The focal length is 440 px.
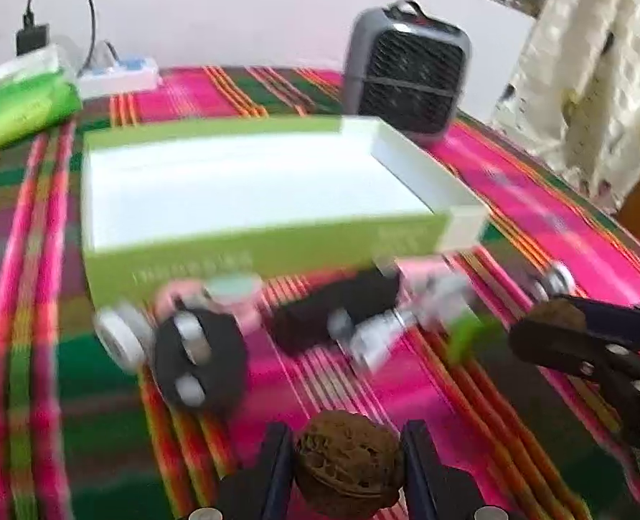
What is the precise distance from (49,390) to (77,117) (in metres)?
0.330

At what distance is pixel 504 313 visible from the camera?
9.81 inches

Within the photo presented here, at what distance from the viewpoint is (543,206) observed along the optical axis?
0.396 meters

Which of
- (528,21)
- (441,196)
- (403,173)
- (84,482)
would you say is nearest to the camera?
(84,482)

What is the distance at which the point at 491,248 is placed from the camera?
306 mm

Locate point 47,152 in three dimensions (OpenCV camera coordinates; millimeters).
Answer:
(-230, -98, 317)

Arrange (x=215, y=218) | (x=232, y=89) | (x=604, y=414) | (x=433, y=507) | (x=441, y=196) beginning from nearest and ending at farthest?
(x=433, y=507)
(x=604, y=414)
(x=215, y=218)
(x=441, y=196)
(x=232, y=89)

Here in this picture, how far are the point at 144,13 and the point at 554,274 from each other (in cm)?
60.4

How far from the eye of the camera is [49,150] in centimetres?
32.0

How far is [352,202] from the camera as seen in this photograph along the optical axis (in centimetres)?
31.1

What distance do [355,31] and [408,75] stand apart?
2.55 inches

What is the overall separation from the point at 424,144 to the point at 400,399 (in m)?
0.315

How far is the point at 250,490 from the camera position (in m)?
0.084

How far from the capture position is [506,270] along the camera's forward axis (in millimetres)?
287

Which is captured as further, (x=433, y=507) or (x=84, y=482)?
(x=84, y=482)

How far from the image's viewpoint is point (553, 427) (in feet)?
0.605

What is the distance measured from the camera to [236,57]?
62.0 cm

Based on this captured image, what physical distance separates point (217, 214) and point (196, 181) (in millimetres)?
46

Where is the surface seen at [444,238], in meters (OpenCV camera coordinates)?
(0.079, -0.015, 0.274)

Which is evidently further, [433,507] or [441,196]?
[441,196]

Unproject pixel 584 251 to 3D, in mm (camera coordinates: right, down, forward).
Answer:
(231, -14, 340)

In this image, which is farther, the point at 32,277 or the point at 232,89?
the point at 232,89

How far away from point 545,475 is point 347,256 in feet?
0.503
